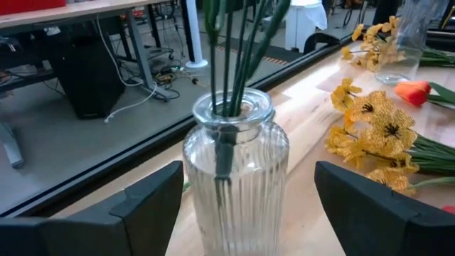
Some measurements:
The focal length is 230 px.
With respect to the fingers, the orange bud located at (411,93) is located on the right.
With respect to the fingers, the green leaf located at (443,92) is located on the right.
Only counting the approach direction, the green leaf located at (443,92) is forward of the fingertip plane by 0.211 m.
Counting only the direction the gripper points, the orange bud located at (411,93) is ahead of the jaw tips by 0.226 m.
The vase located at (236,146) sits 0.020 m from the gripper's fingertips.
